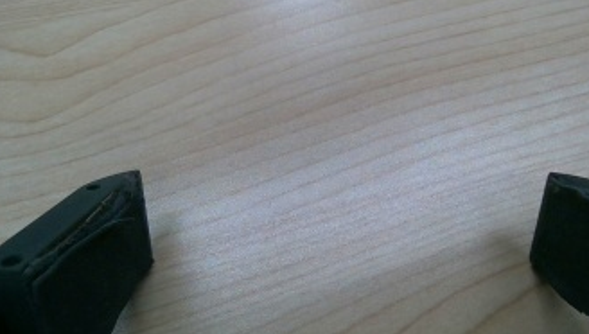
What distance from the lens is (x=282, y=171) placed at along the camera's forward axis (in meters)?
0.107

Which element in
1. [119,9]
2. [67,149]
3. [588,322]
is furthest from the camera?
[119,9]

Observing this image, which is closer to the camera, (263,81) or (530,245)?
(530,245)

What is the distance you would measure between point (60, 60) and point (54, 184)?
4.4 cm

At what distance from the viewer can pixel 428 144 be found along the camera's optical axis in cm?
11.0

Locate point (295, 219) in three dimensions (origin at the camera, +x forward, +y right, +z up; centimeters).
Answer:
(10.1, 0.0, -1.4)

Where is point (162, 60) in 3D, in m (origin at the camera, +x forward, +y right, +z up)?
(0.124, -0.042, 0.034)

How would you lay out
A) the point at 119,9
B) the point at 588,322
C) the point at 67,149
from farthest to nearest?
1. the point at 119,9
2. the point at 67,149
3. the point at 588,322

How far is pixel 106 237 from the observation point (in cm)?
7.0

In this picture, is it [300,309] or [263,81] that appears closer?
[300,309]

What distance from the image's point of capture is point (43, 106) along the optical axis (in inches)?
4.63

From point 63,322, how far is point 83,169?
5.8cm

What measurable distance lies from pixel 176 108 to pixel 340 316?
74 mm

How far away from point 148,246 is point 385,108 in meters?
0.075

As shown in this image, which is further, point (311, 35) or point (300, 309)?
point (311, 35)

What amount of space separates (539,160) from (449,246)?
38mm

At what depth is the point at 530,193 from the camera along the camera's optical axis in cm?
10.3

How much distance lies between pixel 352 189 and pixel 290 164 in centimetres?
1.9

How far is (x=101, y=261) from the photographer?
69mm

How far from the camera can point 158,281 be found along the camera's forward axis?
9.5cm

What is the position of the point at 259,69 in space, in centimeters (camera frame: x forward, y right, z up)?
(12.2, -1.1, 3.0)

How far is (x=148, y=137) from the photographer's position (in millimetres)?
113

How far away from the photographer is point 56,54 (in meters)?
0.126
